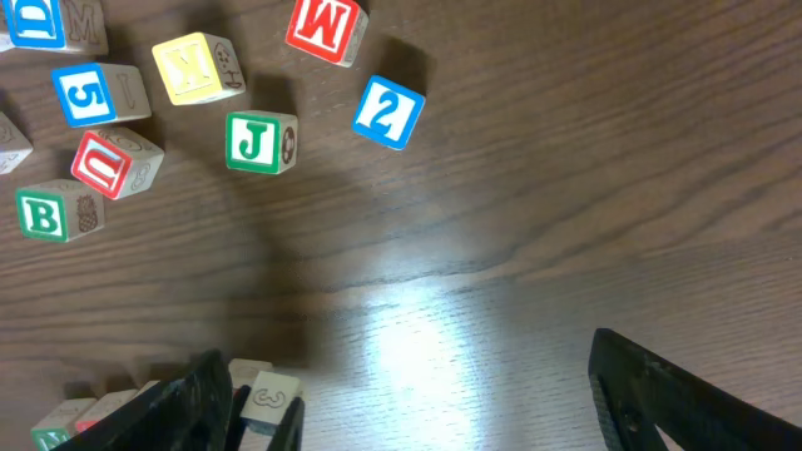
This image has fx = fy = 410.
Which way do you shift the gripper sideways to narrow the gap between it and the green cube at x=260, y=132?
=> left
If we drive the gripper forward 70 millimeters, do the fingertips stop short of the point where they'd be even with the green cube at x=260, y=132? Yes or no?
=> yes
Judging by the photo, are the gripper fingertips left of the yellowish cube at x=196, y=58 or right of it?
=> right
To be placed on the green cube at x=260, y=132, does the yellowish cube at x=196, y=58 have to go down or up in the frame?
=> down
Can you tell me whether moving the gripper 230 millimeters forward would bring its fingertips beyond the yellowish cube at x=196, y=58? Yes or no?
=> yes
